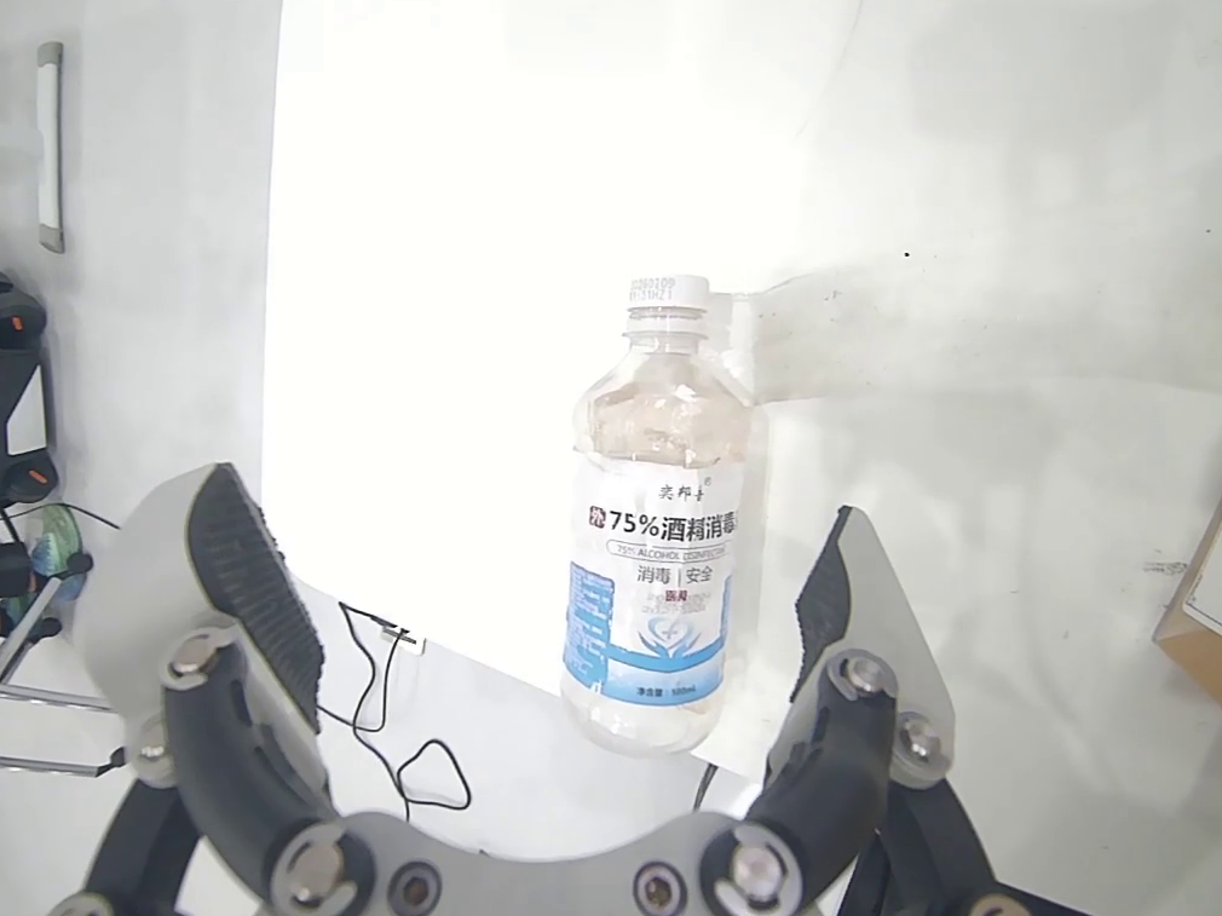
Prompt: How far should the jaws open to grab the label at x=655, y=533? No need to be exact. Tell me briefly.
Response: 2in, roughly.

Prompt: Figure out the length of the label at x=655, y=533. No need to be exact. Tell me briefly.
Response: Estimated 3in.

Prompt: Check whether the bottle at x=666, y=426 measures more than 1in from side to side. Answer yes or no.
Response: Yes

Prompt: How long is the bottle at x=666, y=426 physically? No need to be exact. Tell me briefly.
Response: close to 7in

